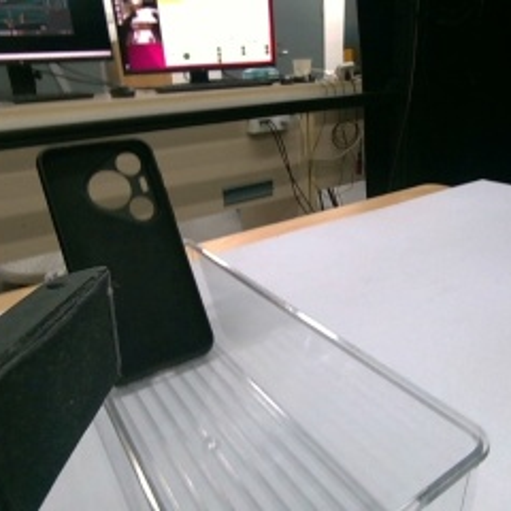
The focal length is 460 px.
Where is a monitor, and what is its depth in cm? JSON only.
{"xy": [190, 37], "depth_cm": 174.9}
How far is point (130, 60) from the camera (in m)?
1.713
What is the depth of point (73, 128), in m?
1.045
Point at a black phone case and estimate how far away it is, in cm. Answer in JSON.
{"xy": [118, 228], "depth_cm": 31.8}
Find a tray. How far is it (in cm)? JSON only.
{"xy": [279, 424], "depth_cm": 26.2}
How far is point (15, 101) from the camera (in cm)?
137.4
